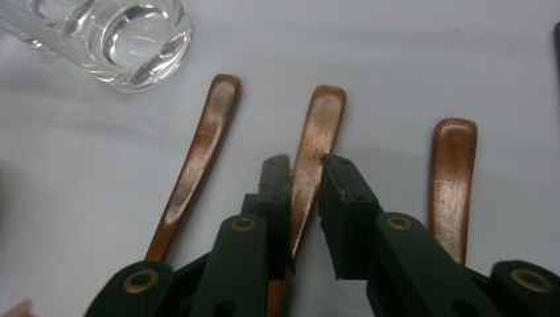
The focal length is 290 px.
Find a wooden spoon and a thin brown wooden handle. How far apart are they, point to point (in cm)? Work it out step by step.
Wooden spoon: at (328, 103), depth ≈ 13.3 cm
Thin brown wooden handle: at (218, 111), depth ≈ 14.2 cm
Gap in the image plane ≈ 5.3 cm
Depth gap = 14.2 − 13.3 = 0.9 cm
Straight-line distance = √(gap in the image plane² + depth gap²) = √(5.3² + 0.9²) = 5.4 cm
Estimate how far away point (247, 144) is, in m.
0.140
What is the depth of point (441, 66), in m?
0.132
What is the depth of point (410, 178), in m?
0.121
